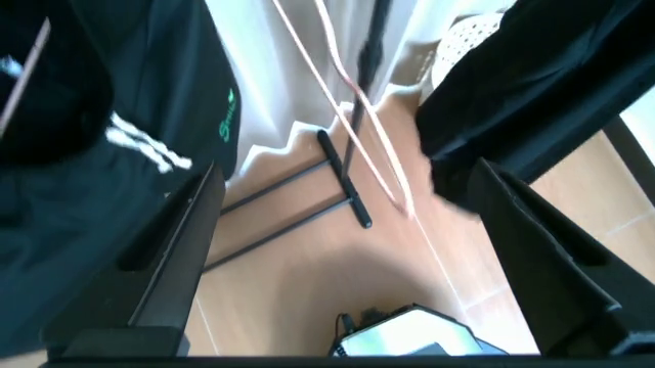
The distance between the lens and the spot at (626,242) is 123.2 centimeters.
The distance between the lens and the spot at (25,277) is 29.2 centimeters.
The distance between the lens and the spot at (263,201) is 127.3 centimeters.
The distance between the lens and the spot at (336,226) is 125.4 centimeters.
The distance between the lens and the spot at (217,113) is 57.7 centimeters.
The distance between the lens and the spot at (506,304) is 118.6 centimeters.
